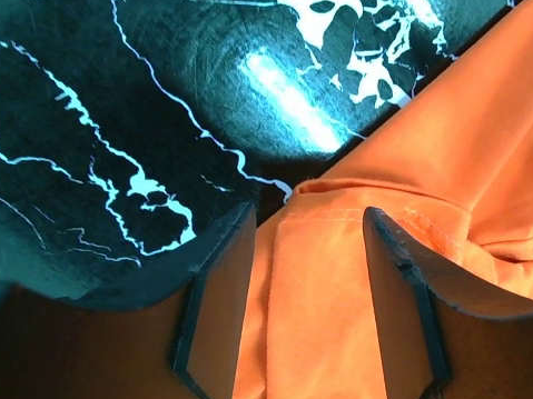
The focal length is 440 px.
- approach-axis distance from the jaw tips to the cloth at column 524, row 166 (inches): 2.0
- the cloth left/right of gripper: right
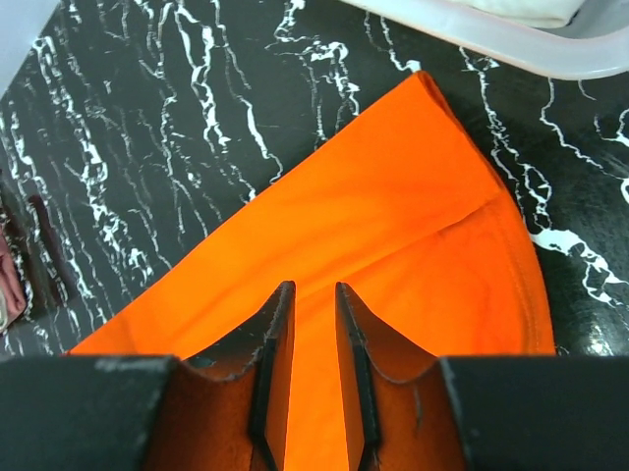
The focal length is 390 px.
- approach-axis distance from the jaw tips to the cloth at column 396, row 211 (inches): 4.5
- the cloth at column 396, row 211 left/right of gripper: right
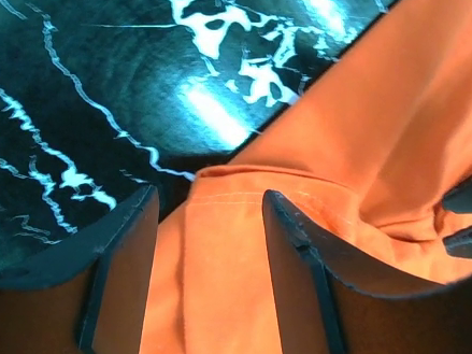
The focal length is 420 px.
- approach-axis distance from the jaw tips to the cloth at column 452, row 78 (inches): 3.7
- the cloth left/right of gripper: right
